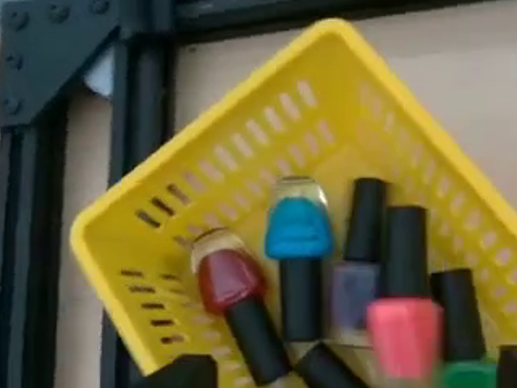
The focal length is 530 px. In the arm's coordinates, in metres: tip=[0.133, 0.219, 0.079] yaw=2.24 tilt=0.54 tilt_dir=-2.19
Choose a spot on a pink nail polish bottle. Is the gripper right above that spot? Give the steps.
Pink nail polish bottle: at (403, 335)
Where the gripper would land: (371, 363)
Error right in the image ≈ 0.011 m
Error up in the image ≈ 0.009 m
Image right, in the arm's axes = (cos(yaw), sin(yaw)) = (cos(2.24), sin(2.24)) = (-0.620, 0.784)
Image up, in the arm's axes = (-sin(yaw), cos(yaw)) = (-0.784, -0.620)
Move = error right × image right + error up × image up = 0.011 × (-0.620, 0.784) + 0.009 × (-0.784, -0.620) = (-0.014, 0.003) m
Goal = tip + move = (0.133, 0.219) + (-0.014, 0.003) = (0.119, 0.222) m
Distance to move = √((-0.014)² + 0.003²) = 0.014 m
Lined up (within 0.02 m)? 0.014 < 0.02, so yes
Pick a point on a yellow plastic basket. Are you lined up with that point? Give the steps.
Yellow plastic basket: at (173, 219)
Where the gripper would land: (371, 363)
Error right in the image ≈ -0.069 m
Error up in the image ≈ 0.050 m
Image right, in the arm's axes = (cos(yaw), sin(yaw)) = (cos(2.24), sin(2.24)) = (-0.620, 0.784)
Image up, in the arm's axes = (-sin(yaw), cos(yaw)) = (-0.784, -0.620)
Move = error right × image right + error up × image up = -0.069 × (-0.620, 0.784) + 0.050 × (-0.784, -0.620) = (0.004, -0.085) m
Goal = tip + move = (0.133, 0.219) + (0.004, -0.085) = (0.137, 0.134) m
Distance to move = √(0.004² + (-0.085)²) = 0.085 m
Lined up (within 0.02 m)? 0.085 ≥ 0.02, so no
